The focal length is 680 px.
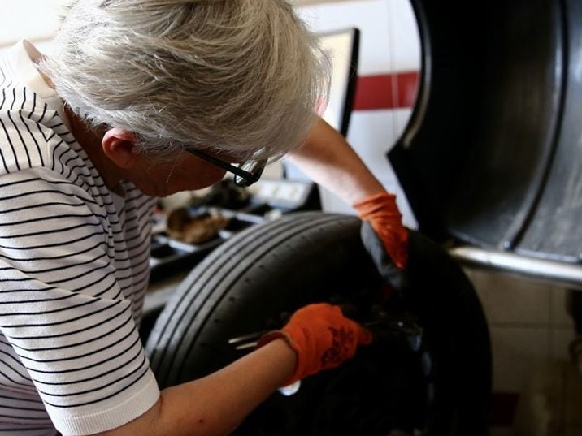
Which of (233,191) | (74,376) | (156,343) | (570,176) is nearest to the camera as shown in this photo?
(74,376)

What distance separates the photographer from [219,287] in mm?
1086

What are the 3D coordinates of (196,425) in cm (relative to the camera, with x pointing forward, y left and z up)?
(76, 11, -24)

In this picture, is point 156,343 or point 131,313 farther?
point 156,343

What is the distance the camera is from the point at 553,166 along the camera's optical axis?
5.50 feet

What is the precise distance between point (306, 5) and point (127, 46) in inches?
60.6

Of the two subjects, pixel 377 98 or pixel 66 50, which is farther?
pixel 377 98

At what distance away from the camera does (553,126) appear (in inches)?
66.8

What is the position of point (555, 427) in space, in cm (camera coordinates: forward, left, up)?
(161, -60, -48)

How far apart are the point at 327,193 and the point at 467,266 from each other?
650mm

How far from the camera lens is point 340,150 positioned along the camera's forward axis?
1.24 meters

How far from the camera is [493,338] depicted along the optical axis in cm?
213

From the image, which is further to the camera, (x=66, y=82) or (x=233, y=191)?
(x=233, y=191)

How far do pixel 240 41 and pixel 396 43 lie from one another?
1463 mm

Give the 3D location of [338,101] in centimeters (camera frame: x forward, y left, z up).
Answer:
(189, -13, 32)

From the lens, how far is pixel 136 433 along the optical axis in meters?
0.71

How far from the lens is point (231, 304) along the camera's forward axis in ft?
3.49

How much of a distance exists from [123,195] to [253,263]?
11.2 inches

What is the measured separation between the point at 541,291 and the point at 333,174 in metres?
1.05

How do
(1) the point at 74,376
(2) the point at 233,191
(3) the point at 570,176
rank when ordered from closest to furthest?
(1) the point at 74,376
(3) the point at 570,176
(2) the point at 233,191

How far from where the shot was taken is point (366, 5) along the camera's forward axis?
2.06 metres

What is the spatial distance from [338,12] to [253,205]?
656mm

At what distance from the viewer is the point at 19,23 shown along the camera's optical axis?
2.53 meters
